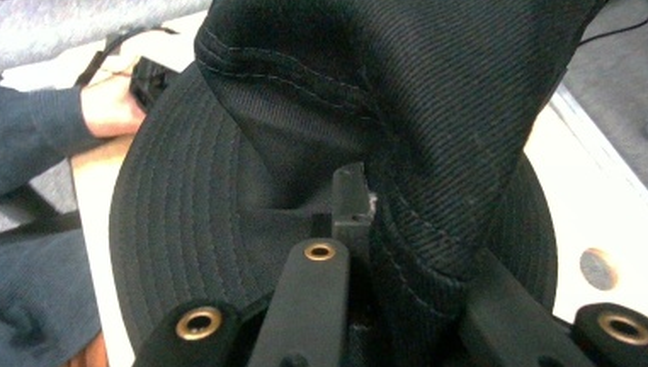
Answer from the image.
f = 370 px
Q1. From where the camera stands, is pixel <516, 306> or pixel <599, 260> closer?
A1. Pixel <516, 306>.

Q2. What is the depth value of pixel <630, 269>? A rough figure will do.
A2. About 480 mm.

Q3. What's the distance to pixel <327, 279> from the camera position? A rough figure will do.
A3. About 68 mm.

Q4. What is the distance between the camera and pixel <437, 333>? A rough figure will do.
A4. About 65 mm.

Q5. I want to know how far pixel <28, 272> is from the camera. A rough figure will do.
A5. About 479 mm.

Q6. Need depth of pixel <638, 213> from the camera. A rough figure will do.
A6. About 515 mm.

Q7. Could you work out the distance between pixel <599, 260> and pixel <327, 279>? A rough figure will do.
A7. About 562 mm.

